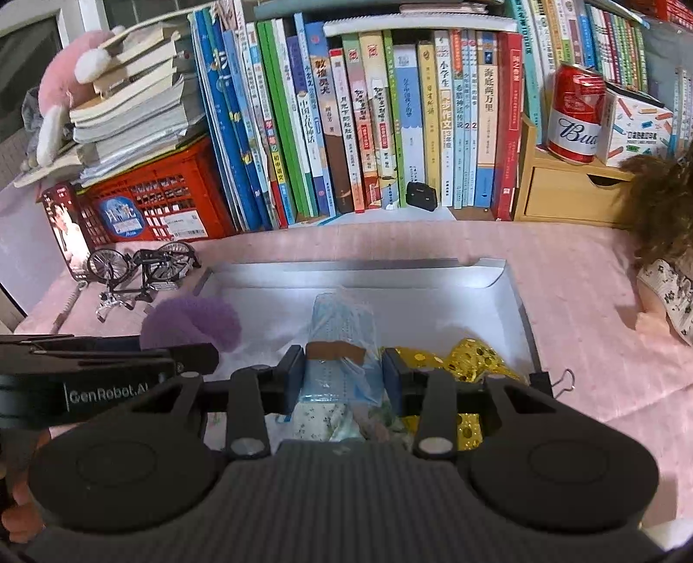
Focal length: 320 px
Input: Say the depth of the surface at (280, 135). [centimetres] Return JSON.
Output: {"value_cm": 34.8}
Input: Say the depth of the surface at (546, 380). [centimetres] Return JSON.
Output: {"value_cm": 18.1}
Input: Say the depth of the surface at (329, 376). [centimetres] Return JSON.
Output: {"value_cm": 12.5}
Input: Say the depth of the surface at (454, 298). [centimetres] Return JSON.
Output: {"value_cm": 28.5}
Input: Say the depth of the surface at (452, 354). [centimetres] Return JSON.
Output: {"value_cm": 21.1}
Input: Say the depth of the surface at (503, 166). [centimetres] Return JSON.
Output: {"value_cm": 32.9}
